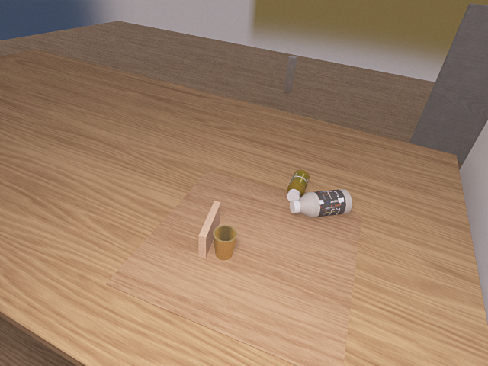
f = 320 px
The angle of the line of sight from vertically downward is 54 degrees.
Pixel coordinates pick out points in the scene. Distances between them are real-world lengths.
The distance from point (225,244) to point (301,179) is 29.9 cm.
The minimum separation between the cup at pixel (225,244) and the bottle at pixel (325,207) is 16.5 cm.
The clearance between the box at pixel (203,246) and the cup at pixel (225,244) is 0.8 cm.
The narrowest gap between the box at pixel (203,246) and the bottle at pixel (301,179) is 17.8 cm.
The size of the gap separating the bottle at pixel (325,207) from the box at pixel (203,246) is 16.5 cm.
